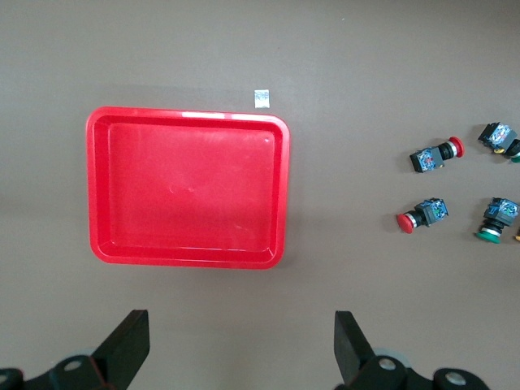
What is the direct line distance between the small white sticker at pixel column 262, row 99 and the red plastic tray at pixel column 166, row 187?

224 mm

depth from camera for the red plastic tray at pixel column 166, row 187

554 mm

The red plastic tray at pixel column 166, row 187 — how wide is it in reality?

333 mm

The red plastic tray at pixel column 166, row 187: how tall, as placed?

34 mm

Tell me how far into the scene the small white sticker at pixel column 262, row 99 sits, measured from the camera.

533 mm

